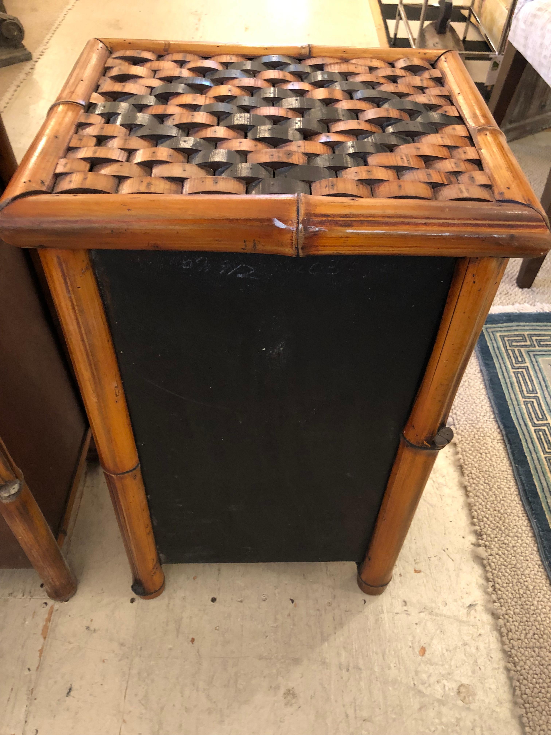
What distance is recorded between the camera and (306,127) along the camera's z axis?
2.45 feet

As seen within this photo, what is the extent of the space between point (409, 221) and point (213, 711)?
2.76 feet

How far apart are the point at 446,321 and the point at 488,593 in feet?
2.23

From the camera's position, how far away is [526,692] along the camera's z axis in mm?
972

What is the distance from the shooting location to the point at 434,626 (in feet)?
3.47

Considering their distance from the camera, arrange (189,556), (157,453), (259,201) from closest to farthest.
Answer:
(259,201), (157,453), (189,556)

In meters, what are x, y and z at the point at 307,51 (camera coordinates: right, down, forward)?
(0.05, -0.51, 0.93)

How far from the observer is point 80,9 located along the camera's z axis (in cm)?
285

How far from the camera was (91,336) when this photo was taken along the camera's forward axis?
2.22 ft

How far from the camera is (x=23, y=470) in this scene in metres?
0.91

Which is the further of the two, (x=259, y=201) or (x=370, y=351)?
(x=370, y=351)

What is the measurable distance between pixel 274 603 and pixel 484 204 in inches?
31.9

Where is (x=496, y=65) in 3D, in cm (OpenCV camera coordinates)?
(87, -118, 227)

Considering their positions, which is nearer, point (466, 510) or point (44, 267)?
point (44, 267)

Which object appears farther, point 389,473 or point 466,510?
point 466,510

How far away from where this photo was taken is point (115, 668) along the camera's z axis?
99 centimetres

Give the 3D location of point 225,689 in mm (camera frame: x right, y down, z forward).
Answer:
(-84, 543, 976)

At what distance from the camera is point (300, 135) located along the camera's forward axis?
0.74 meters

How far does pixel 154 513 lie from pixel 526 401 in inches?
37.7

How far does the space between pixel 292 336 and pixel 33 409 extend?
50 cm

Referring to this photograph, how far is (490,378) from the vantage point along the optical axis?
58.1 inches

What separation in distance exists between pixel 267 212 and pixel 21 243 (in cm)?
25

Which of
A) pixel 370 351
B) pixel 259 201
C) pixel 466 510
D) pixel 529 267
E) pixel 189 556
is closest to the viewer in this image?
pixel 259 201
